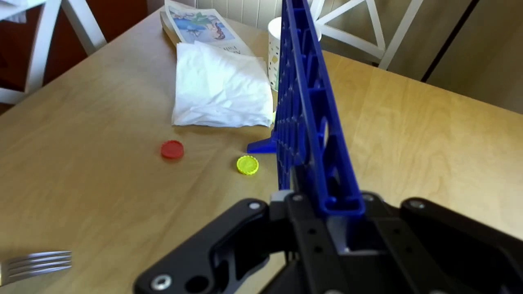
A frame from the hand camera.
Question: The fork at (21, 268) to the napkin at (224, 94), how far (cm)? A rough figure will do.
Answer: 36

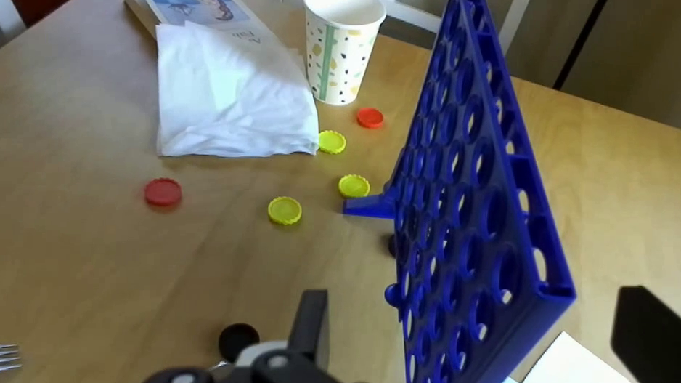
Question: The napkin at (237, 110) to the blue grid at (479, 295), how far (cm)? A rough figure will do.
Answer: 43

